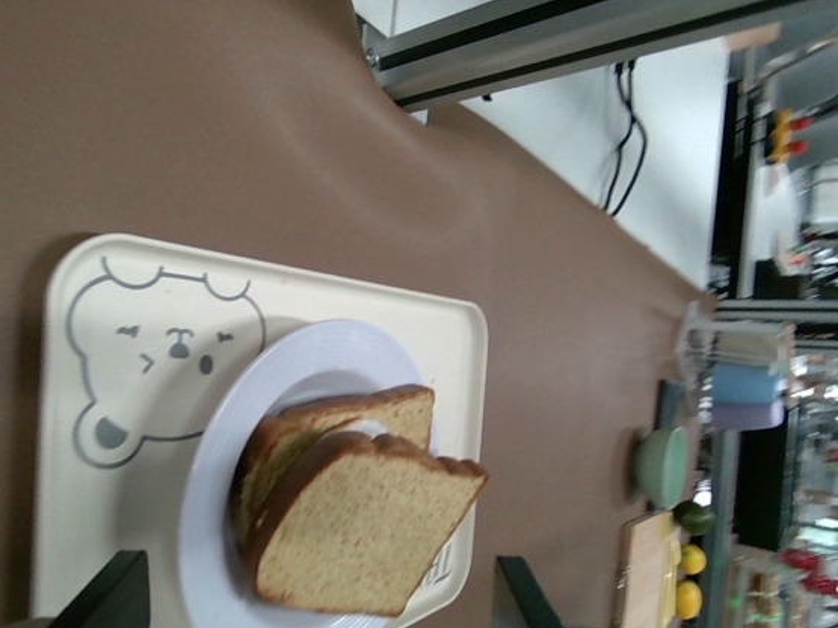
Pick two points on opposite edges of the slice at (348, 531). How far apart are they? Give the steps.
True size ≈ 11.2 cm
Edges: (300, 607), (407, 441)
Size in pixels = √((407 - 300)² + (607 - 441)²) = 197 px
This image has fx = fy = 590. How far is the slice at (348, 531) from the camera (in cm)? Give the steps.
Distance = focal length · true size / size in pixels = 590 · 11.2 / 197 = 33.5 cm
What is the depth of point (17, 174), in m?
0.25
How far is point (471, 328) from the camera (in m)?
0.53
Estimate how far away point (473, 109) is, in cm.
52.2
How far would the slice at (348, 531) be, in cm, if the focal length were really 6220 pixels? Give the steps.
Distance = focal length · true size / size in pixels = 6220 · 11.2 / 197 = 353.6 cm
